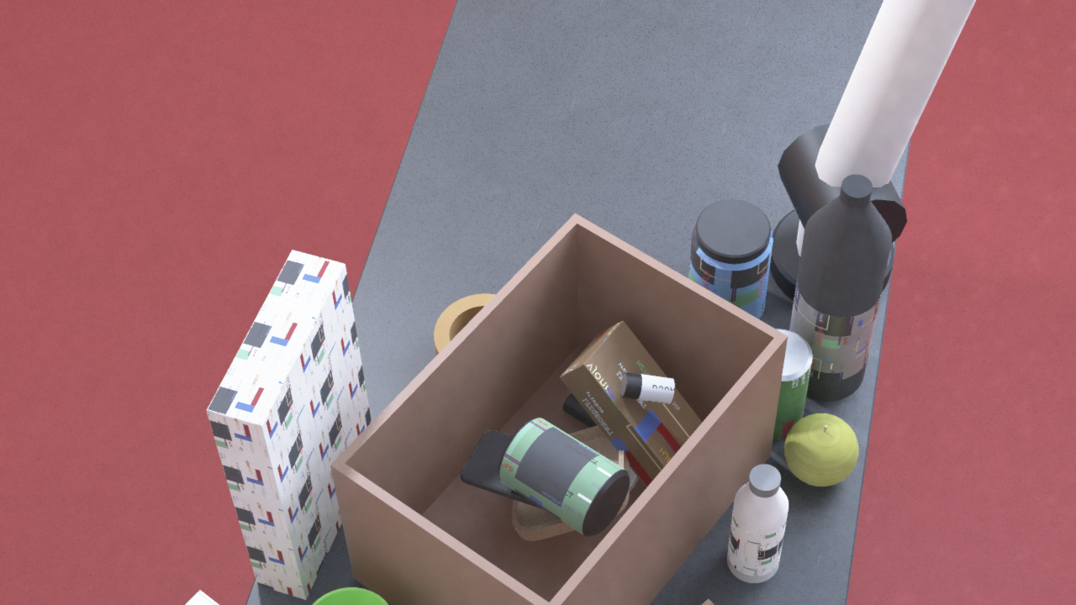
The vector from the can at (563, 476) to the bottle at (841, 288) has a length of one foot.
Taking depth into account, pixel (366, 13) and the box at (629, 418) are six feet apart.
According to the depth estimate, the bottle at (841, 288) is six feet from the camera.
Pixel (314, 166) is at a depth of eleven feet.
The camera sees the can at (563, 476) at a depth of six feet.
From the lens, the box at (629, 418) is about six feet away.
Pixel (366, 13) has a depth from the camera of twelve feet.
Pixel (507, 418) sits seven feet from the camera.
